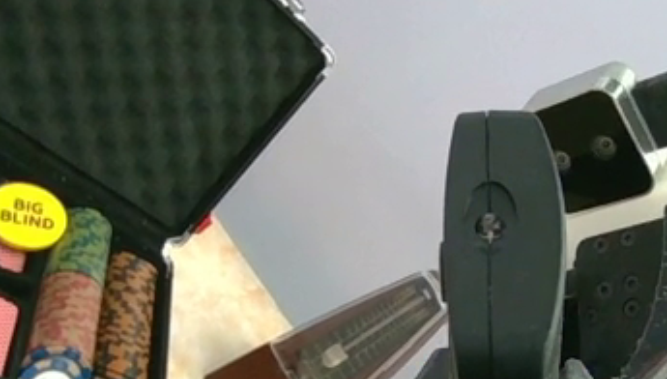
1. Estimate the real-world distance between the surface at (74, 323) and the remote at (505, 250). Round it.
51 centimeters
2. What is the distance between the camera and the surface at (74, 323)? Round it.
57 centimeters
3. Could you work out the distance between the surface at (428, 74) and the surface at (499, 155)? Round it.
78 centimeters
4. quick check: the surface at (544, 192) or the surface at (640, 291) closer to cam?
The surface at (544, 192)
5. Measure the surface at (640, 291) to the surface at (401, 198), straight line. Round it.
64 centimeters
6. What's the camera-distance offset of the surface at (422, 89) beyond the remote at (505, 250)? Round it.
77 centimeters
